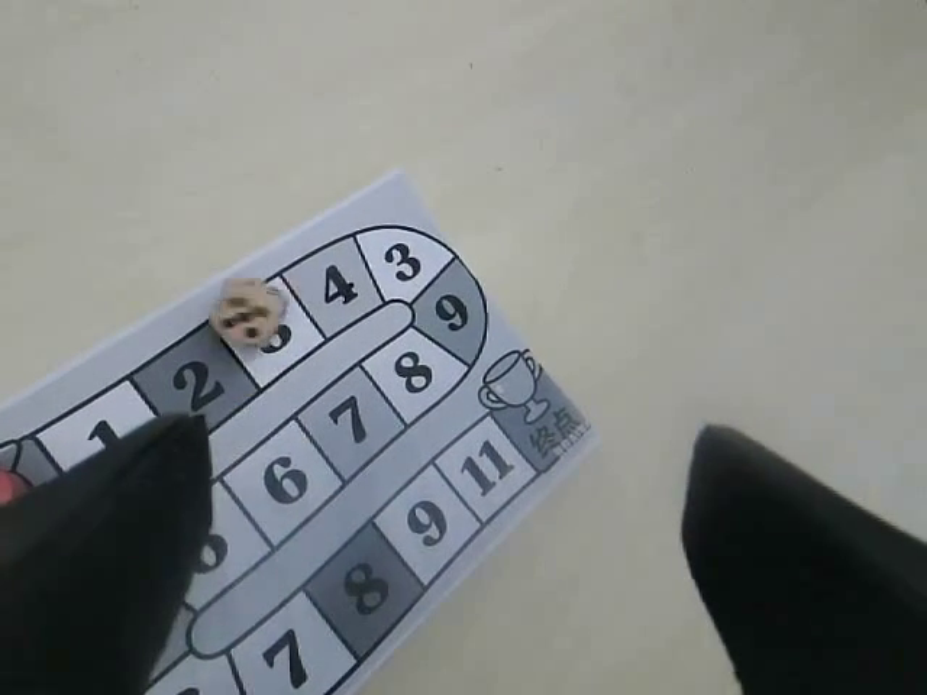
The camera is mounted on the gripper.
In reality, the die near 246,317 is 0.033m wide.
